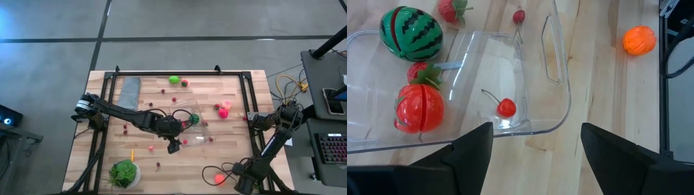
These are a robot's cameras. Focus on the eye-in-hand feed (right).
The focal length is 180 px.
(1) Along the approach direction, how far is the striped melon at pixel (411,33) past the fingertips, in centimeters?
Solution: 9.8 centimeters
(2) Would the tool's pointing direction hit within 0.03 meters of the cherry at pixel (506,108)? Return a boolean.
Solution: False
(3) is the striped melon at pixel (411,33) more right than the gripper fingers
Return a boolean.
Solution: False
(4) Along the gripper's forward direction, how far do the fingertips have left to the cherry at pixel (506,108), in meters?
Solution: 0.117 meters
